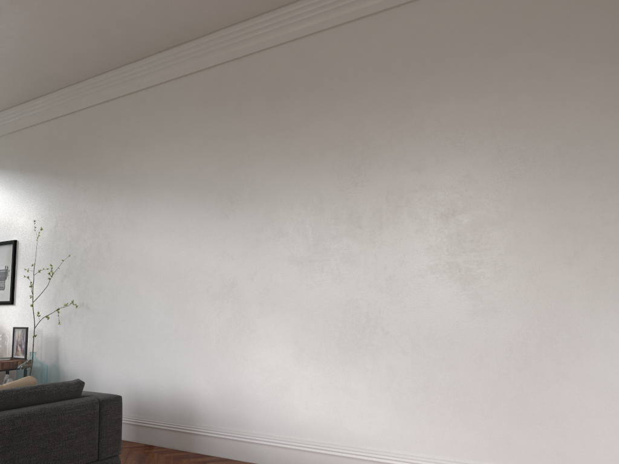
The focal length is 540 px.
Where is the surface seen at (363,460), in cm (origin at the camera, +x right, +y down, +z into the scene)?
(41, 162, 401)

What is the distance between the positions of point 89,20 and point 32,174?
8.45ft

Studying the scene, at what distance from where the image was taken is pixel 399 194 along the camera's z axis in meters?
4.08

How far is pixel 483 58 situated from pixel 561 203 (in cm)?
119

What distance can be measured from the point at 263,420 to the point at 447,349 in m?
1.74

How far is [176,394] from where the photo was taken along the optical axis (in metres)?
5.11

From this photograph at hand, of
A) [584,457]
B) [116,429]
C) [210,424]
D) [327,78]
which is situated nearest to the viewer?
[584,457]

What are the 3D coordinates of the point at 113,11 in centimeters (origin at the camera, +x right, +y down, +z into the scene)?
(-178, -211, 487)

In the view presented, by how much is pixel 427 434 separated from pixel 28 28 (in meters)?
5.10

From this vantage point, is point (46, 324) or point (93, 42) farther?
point (46, 324)

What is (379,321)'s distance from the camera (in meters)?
4.07

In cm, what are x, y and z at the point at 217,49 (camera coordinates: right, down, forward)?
(-90, -189, 521)

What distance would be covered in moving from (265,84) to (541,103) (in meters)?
2.40

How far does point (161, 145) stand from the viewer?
5.54 metres

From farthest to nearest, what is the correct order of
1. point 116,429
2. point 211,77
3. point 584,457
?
point 211,77, point 116,429, point 584,457

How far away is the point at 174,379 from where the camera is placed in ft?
16.9

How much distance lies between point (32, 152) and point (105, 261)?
2091 mm

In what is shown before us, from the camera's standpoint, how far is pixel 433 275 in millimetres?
3877

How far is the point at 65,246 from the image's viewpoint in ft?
20.5

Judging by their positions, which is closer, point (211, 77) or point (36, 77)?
point (211, 77)

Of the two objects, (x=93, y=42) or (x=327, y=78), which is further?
(x=93, y=42)

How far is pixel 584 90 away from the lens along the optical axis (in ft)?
11.4

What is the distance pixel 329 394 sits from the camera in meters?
4.24
